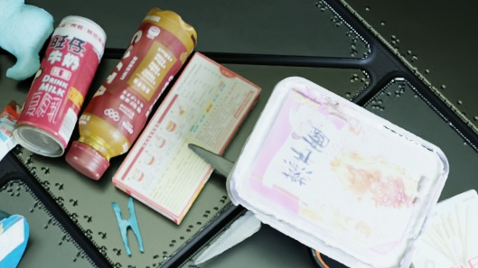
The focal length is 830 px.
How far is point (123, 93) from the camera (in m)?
0.782
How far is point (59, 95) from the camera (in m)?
0.784
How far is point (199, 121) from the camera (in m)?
0.799
